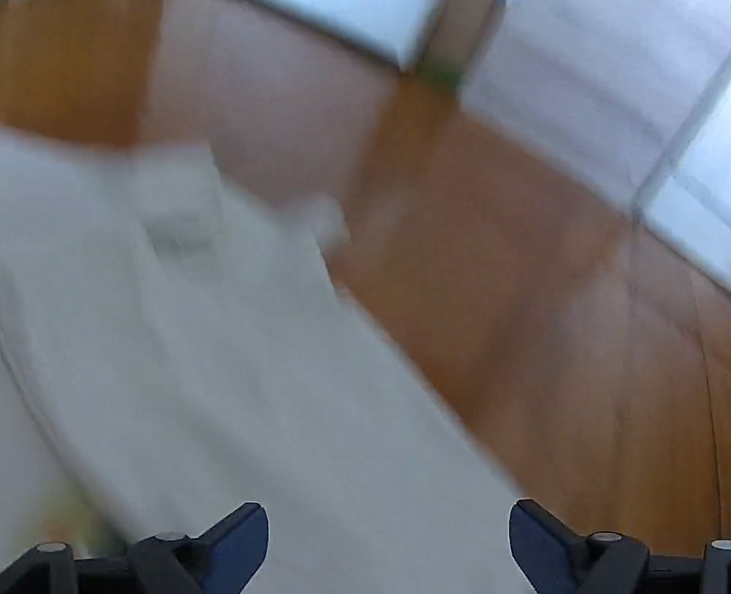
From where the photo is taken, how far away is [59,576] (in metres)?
0.07

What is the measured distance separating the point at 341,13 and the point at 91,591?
137.3cm

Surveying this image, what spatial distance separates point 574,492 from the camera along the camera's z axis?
12.94 inches

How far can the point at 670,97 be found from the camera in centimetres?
91.7

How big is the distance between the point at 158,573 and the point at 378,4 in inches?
52.13

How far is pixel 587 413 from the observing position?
396 mm

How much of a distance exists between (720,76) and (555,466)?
3.149 feet

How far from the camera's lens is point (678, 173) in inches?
38.37

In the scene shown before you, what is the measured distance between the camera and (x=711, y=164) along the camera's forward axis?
92.9 cm

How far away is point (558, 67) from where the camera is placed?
3.302 feet

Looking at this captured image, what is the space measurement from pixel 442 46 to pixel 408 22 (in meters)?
0.10

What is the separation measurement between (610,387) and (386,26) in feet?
3.48

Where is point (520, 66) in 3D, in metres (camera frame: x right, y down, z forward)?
(0.320, -0.503, 1.044)

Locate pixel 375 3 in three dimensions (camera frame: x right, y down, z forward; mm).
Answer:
(19, -716, 1163)

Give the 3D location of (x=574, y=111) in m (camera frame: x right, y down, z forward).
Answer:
(0.430, -0.407, 1.032)

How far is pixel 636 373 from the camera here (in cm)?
44.2

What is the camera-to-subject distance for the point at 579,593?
69 millimetres

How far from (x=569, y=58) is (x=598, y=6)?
13.7 cm
